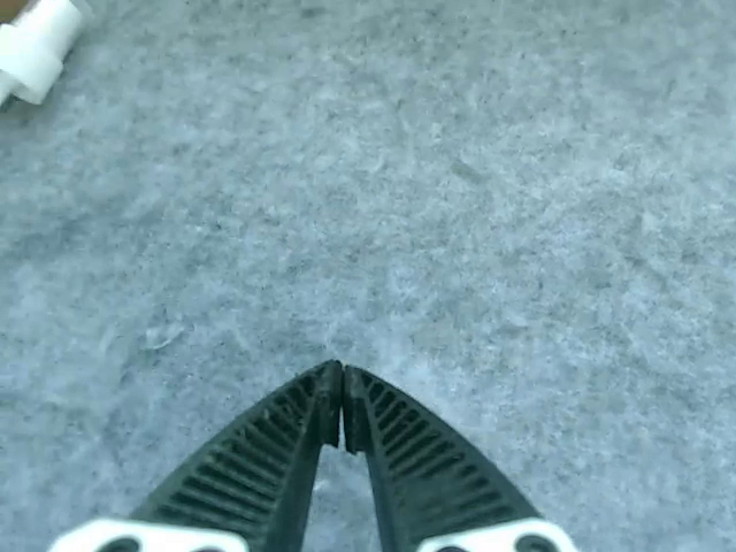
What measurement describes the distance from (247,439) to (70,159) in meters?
0.142

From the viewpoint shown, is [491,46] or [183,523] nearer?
[183,523]

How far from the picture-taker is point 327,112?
7.14 inches

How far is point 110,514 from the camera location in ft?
0.487

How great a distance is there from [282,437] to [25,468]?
0.106 meters

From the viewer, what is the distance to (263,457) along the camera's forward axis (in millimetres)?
93

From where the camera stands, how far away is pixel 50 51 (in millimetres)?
186

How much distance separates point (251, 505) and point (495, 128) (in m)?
0.138

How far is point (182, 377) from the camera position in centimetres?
15.8

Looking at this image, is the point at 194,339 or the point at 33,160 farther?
the point at 33,160

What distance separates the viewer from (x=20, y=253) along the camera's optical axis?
17.6 centimetres

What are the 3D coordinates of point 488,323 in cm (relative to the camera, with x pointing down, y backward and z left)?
(1.4, -15.5, -3.2)

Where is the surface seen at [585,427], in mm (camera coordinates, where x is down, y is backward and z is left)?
(42, -144, -57)

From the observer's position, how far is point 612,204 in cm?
16.2

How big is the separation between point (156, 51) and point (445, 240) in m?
0.132

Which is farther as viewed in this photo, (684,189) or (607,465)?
(684,189)

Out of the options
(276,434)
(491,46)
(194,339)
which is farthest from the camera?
(491,46)

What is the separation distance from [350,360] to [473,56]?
11.4 centimetres

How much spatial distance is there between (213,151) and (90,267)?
0.184 feet

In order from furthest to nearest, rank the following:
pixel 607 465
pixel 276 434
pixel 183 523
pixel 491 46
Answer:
pixel 491 46
pixel 607 465
pixel 276 434
pixel 183 523

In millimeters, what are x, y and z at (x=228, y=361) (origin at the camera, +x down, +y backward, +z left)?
(26, -159, 47)

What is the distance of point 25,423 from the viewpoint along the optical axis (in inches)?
6.23

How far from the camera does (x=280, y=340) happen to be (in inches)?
6.26
